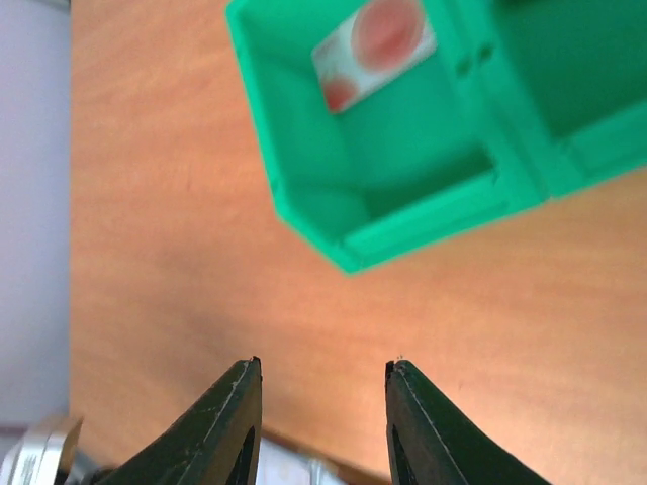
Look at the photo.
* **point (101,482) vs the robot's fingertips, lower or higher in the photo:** lower
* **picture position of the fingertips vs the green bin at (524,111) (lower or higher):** lower
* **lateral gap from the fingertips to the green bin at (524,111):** right: 77 millimeters
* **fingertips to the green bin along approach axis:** 88 millimeters
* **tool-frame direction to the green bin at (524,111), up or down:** up
